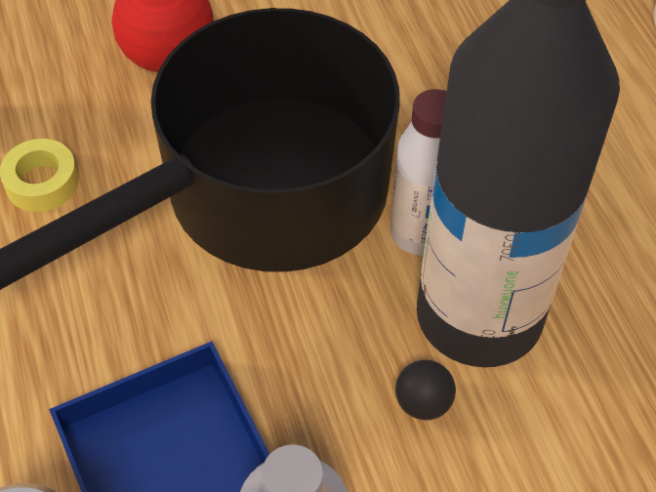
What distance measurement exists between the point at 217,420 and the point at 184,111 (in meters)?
0.24

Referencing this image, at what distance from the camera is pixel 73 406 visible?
70.6 cm

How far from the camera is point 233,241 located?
0.77 metres

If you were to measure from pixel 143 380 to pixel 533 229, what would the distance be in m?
0.27

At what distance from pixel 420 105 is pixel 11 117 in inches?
13.81

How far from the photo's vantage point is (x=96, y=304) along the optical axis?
77.7cm

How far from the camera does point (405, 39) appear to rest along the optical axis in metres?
0.93

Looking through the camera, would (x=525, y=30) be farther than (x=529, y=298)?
No

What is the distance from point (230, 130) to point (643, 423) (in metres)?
0.37

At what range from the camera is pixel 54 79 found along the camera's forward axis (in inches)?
35.39

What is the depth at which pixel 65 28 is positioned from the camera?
3.058 feet

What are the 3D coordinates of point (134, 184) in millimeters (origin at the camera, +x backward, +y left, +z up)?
(-710, 123, 39)

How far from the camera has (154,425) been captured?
0.72 m

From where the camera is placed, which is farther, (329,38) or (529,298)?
(329,38)

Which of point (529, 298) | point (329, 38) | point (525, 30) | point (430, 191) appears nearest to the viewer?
point (525, 30)

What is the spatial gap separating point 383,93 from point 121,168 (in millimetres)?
207

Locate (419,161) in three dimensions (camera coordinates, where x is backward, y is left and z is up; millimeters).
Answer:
(-725, -59, 55)

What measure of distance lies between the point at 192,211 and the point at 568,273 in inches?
10.56

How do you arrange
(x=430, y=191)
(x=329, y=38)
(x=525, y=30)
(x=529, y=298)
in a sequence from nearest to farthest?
(x=525, y=30) < (x=529, y=298) < (x=430, y=191) < (x=329, y=38)

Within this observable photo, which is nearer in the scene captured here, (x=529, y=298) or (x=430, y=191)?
(x=529, y=298)

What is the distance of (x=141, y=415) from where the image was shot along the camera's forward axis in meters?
0.72

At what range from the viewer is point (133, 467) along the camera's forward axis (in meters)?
0.70

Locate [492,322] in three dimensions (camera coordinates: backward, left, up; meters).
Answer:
(-0.705, -0.103, -0.048)
